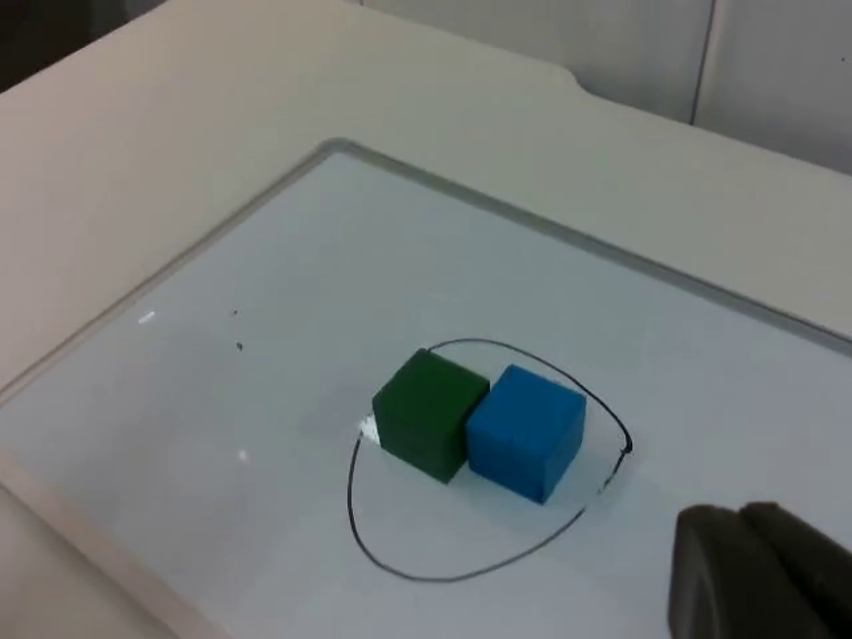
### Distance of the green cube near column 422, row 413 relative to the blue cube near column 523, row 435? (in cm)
Roughly 5.8 centimetres

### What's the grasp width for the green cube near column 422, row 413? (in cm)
Roughly 5.4 centimetres

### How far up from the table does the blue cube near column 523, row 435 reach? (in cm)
Roughly 5.6 centimetres

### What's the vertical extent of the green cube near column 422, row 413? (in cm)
Roughly 5.5 centimetres

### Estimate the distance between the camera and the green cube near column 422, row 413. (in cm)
Roughly 45.0 centimetres

